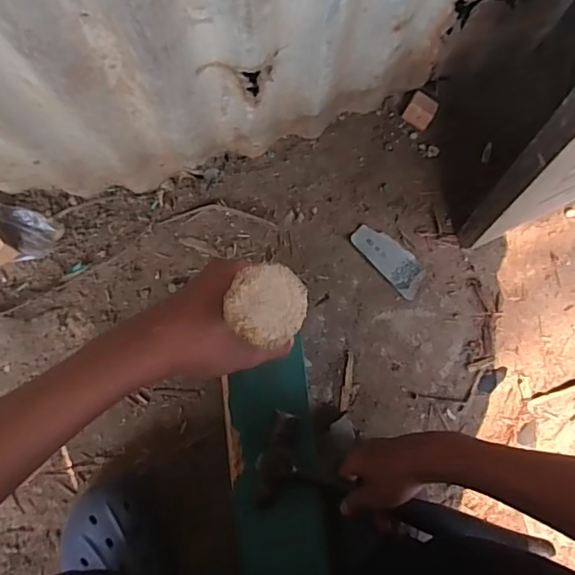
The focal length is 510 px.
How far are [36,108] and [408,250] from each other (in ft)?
1.450

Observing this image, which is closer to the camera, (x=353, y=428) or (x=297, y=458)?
(x=297, y=458)

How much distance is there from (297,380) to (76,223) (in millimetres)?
341

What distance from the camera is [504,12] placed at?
0.561 m

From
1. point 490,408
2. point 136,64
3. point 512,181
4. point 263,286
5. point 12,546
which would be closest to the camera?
point 263,286

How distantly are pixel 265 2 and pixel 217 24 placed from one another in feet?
0.141

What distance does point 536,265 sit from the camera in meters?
0.670

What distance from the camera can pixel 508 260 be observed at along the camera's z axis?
66.9 centimetres

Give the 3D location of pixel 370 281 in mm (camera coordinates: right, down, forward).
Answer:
(105, -8, 644)

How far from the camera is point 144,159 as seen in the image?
1.929 ft

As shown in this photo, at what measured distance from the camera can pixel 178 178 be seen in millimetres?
661

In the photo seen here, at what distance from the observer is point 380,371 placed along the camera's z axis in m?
0.629

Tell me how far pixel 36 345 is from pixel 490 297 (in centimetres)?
56.2

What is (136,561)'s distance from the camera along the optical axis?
20.61 inches

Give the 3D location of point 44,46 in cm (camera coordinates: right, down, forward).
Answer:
(-17.0, -16.9, 35.8)

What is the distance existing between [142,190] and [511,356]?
20.24 inches

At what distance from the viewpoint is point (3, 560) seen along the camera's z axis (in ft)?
1.845

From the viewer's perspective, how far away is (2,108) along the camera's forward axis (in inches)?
17.10

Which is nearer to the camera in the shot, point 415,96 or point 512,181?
point 512,181

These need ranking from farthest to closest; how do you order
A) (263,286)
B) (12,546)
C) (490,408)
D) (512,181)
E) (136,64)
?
(490,408)
(12,546)
(512,181)
(136,64)
(263,286)

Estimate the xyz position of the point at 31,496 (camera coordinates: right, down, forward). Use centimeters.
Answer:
(-28.7, 23.5, 57.1)

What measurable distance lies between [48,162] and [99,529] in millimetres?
387

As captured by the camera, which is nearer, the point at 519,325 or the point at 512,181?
the point at 512,181
